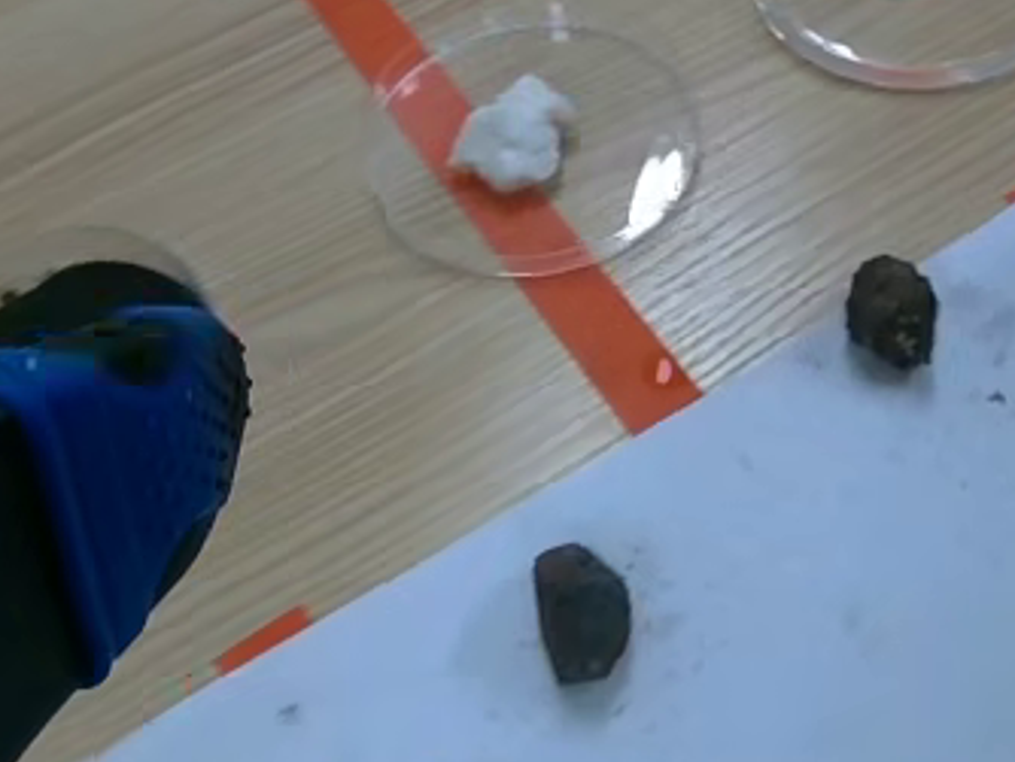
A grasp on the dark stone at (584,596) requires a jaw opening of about 1.9 cm.
